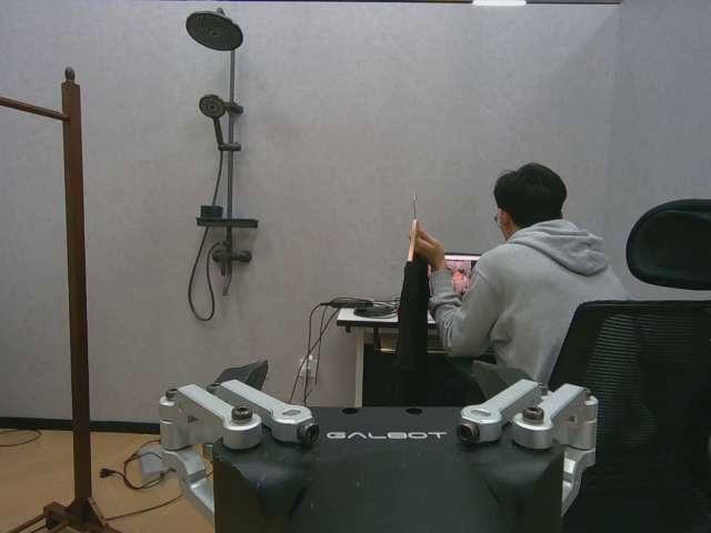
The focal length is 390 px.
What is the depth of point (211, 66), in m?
1.820
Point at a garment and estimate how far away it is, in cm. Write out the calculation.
Position in the image: (531, 282)
Edge pixels: (445, 349), (610, 267)
Apparent size = √((610 − 445)² + (349 − 267)²) = 184 px
Physical size ≈ 45.4 cm
Distance from the camera = focal length × physical size ÷ apparent size = 390 × 45.4 ÷ 184 = 96.2 cm
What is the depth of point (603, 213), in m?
1.834
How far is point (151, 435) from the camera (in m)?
1.878
